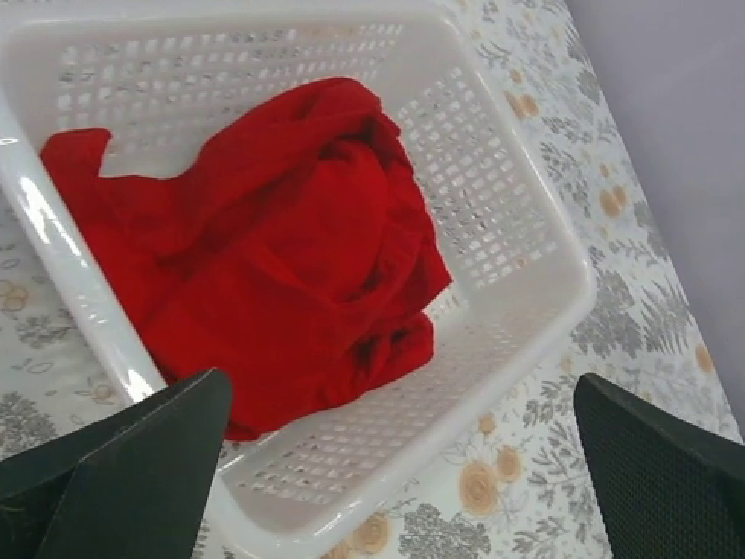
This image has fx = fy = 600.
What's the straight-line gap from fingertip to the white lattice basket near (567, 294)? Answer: About 326 mm
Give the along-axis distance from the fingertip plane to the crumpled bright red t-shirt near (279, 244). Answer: About 159 mm
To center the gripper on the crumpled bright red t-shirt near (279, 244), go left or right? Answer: Left
